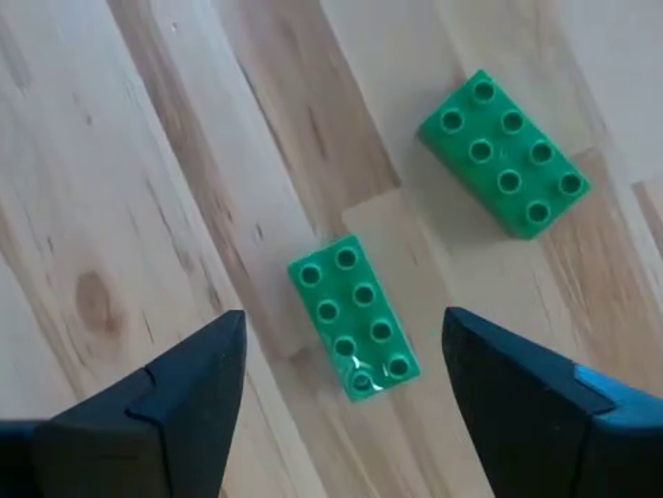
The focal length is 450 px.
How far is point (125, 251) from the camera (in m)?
0.21
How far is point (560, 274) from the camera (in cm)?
19.5
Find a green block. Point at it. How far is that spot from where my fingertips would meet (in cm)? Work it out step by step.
Where the fingertips would meet: at (350, 326), depth ≈ 10.9 cm
Green block: at (481, 133), depth ≈ 17.5 cm
Ahead = object depth − fingertip depth = 17.5 − 10.9 = 6.6 cm
Right of the fingertips ≈ 5.7 cm
Down from the fingertips ≈ -6.4 cm
Straight-line distance = √(ahead² + right² + down²) = √(6.6² + 5.7² + (-6.4)²) = 10.8 cm
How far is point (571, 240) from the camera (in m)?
0.19
